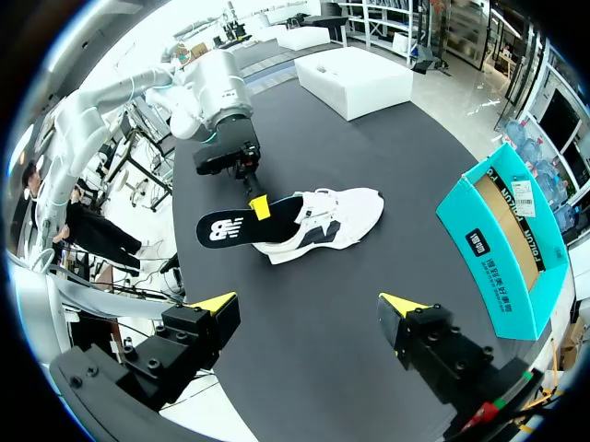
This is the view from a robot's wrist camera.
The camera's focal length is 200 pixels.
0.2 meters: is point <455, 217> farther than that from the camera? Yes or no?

Yes.

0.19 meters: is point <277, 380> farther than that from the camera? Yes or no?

Yes.

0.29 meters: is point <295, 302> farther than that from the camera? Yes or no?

Yes.

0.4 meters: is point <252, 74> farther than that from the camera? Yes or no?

Yes.

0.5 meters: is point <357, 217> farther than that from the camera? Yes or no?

No.

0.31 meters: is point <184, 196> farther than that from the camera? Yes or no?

Yes.

